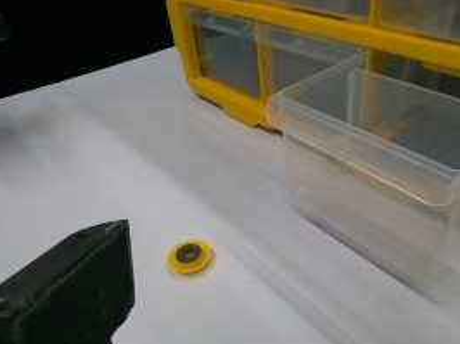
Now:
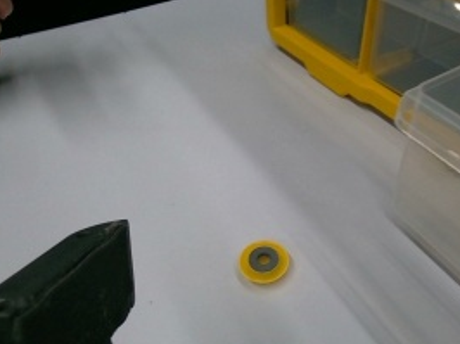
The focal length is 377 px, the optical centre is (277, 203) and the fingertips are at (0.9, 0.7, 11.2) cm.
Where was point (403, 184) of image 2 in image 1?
[292, 175]
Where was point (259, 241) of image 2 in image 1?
[184, 240]
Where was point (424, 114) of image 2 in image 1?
[293, 114]
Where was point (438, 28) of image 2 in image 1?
[318, 63]
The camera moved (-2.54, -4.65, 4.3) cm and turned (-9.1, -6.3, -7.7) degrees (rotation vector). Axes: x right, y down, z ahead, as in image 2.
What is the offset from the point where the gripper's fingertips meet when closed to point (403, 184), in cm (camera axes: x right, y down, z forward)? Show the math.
Match in image 1: (292, 175)
Lens distortion: small
Without the rotation = (292, 175) rotated by (9.1, 6.3, 7.7) degrees = (343, 118)
Parallax in y = 118 - 184 = -66 px
Pixels from centre = 118 - 203 = -85 px
Depth = (focal length · move down - pixels from centre · move ahead) / parallax = (377 · (-4.65) - (-85) · 4.3) / (-66) = (-1753.05 - (-365.5)) / (-66) = -1387.55 / (-66) = 21.0 cm
Right of the camera = (x - centre x) · depth / focal length = (403 - 277) · 21.0 / 377 = 7.0 cm
Down from the camera = (y - centre y) · depth / focal length = (184 - 203) · 21.0 / 377 = -1.1 cm
Offset = (right, down, depth) - fingertips = (7.0, -1.1, 21.0) - (0.9, 0.7, 11.2) = (6.1, -1.8, 9.8) cm
Is that point where the fingertips would close? no
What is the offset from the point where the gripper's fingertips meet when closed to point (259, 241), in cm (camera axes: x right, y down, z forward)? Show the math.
Match in image 1: (184, 240)
Lens distortion: small
Without the rotation = (184, 240) rotated by (9.1, 6.3, 7.7) degrees = (227, 170)
Parallax in y = 170 - 241 = -71 px
Pixels from centre = 170 - 203 = -33 px
Depth = (focal length · move down - pixels from centre · move ahead) / parallax = (377 · (-4.65) - (-33) · 4.3) / (-71) = (-1753.05 - (-141.9)) / (-71) = -1611.15 / (-71) = 22.7 cm
Right of the camera = (x - centre x) · depth / focal length = (259 - 277) · 22.7 / 377 = -1.1 cm
Down from the camera = (y - centre y) · depth / focal length = (241 - 203) · 22.7 / 377 = 2.3 cm
Offset = (right, down, depth) - fingertips = (-1.1, 2.3, 22.7) - (0.9, 0.7, 11.2) = (-2.0, 1.6, 11.5) cm
Is that point where the fingertips would close? no
